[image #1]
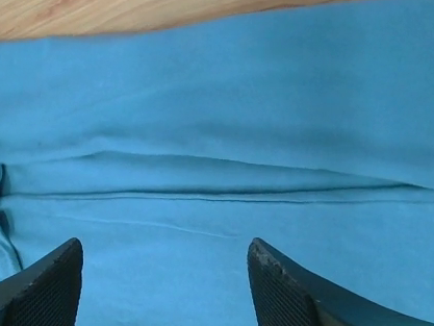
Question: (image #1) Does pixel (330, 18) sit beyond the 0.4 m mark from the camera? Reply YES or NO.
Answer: NO

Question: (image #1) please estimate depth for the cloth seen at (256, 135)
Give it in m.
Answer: 0.275 m

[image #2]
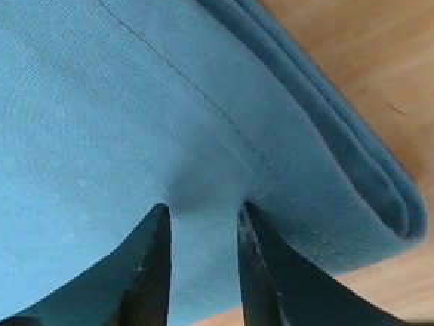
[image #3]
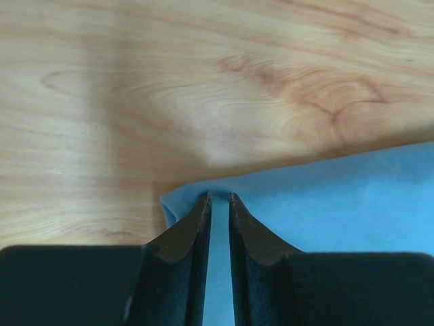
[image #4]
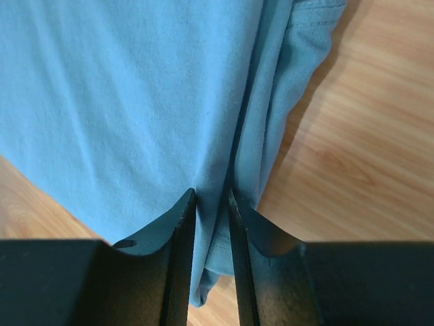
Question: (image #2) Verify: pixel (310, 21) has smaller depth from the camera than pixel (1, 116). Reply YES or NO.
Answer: YES

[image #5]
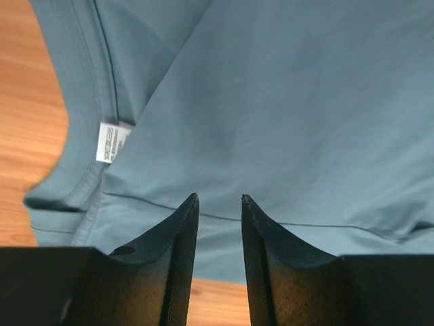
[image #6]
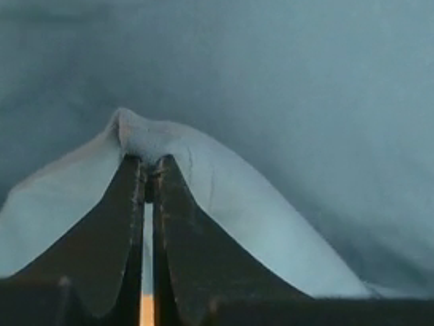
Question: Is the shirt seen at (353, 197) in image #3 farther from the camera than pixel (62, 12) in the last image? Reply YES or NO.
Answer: NO

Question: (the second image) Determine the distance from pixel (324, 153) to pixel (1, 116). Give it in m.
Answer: 0.086 m

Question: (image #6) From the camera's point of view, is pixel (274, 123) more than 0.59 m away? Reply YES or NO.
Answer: NO

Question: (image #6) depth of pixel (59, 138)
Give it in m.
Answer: 0.293 m

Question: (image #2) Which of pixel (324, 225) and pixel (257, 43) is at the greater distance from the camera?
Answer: pixel (324, 225)

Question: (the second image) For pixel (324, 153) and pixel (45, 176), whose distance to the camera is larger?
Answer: pixel (45, 176)

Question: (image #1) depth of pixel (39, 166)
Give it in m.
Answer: 0.339 m

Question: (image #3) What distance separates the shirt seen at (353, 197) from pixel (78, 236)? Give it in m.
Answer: 0.182 m

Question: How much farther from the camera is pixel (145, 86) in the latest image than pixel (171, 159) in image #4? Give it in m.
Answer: 0.141 m

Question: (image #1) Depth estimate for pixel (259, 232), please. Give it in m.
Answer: 0.284 m

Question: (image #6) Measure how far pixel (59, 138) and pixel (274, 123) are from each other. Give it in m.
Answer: 0.117 m

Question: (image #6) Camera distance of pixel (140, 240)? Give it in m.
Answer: 0.098 m

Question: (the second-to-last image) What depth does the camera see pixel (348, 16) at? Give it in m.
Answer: 0.128 m

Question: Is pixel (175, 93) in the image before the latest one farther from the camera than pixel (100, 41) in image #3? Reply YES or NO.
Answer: YES

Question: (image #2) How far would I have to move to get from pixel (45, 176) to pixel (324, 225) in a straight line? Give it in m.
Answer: 0.079 m

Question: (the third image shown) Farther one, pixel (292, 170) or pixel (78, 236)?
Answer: pixel (292, 170)

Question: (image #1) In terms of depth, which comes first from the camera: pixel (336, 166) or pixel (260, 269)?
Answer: pixel (260, 269)

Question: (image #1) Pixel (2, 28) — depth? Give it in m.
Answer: 0.330 m

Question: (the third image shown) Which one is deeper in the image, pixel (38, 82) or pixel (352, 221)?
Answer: pixel (352, 221)

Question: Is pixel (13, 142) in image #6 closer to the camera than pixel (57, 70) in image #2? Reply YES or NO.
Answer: NO

